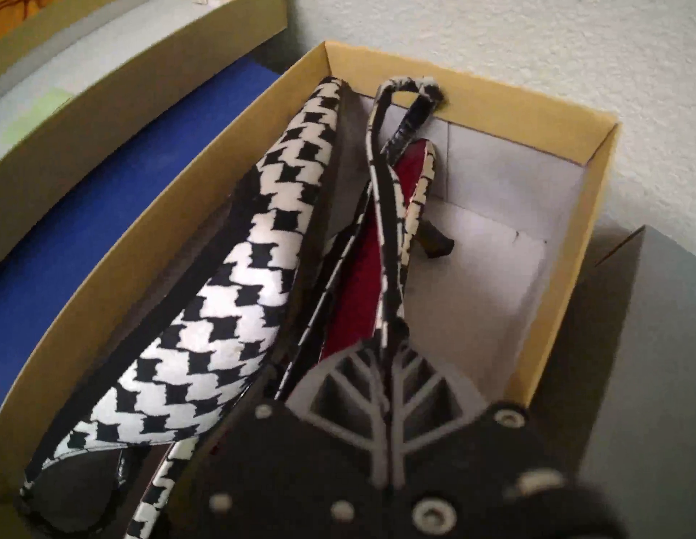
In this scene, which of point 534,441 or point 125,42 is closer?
point 534,441

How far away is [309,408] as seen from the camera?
0.079 meters

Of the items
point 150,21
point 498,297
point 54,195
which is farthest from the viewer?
point 150,21

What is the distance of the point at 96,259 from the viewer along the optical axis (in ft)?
0.502

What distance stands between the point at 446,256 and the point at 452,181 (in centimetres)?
5.3

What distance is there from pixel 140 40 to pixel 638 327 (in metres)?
0.346

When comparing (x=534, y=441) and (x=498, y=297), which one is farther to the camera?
(x=498, y=297)

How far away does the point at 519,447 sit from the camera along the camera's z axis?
2.62 inches

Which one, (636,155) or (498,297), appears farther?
(498,297)

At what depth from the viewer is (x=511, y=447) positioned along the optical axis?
6.7 centimetres

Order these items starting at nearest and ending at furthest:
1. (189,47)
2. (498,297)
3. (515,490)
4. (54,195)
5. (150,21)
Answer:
1. (515,490)
2. (54,195)
3. (189,47)
4. (498,297)
5. (150,21)

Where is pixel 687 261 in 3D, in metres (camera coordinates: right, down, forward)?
(0.158, -0.002, 0.133)

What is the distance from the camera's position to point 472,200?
24.5 centimetres

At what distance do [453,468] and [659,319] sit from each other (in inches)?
4.80

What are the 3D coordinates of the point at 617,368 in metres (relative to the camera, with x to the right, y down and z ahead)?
(0.096, 0.037, 0.111)

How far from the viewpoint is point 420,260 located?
24.1 cm

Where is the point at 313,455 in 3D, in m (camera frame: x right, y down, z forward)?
(-0.007, 0.035, 0.066)

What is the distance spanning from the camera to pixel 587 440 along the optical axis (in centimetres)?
10.0

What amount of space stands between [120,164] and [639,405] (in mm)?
257

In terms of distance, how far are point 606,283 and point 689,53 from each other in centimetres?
11.4

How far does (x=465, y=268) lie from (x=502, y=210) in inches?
1.97

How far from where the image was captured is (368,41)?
222mm

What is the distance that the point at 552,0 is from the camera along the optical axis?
13.3 centimetres
